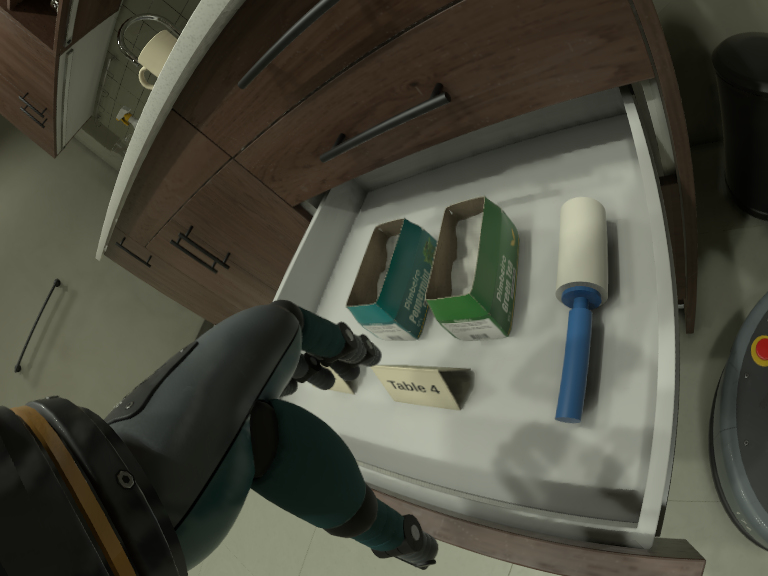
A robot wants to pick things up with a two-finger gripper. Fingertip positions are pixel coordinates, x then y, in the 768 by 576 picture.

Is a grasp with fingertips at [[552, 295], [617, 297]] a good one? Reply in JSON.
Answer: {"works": true}

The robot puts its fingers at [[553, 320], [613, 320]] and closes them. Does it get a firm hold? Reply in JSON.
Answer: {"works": true}

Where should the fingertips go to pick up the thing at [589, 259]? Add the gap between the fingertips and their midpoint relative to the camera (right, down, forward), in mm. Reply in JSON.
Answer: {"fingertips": [[547, 280], [625, 297]], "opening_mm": 84, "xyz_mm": [187, 0, 312]}

